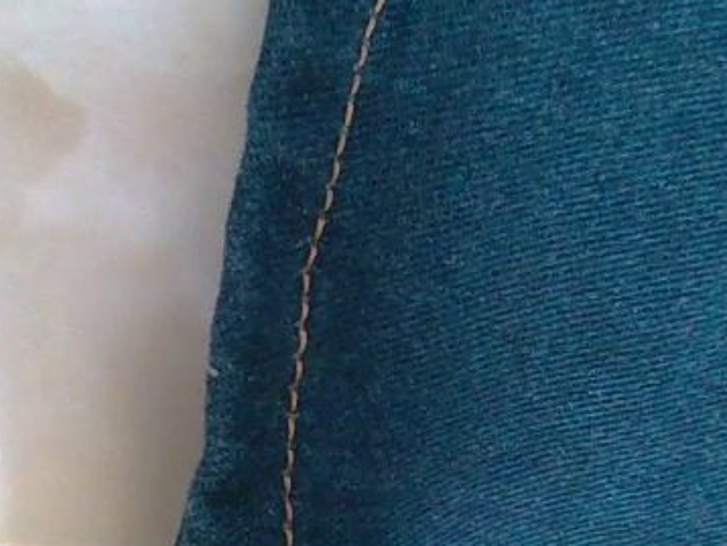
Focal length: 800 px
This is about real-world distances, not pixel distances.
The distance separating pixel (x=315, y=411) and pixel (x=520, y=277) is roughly 3 cm.
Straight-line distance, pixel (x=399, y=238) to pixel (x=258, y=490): 3 cm.
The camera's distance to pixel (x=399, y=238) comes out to 9 cm.
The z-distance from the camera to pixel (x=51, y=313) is 9 cm.
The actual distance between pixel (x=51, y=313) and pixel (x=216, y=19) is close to 4 cm.
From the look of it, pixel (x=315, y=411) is 9 cm from the camera.
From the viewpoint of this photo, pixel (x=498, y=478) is 10 cm away.
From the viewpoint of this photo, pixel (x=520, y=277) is 10 cm away.
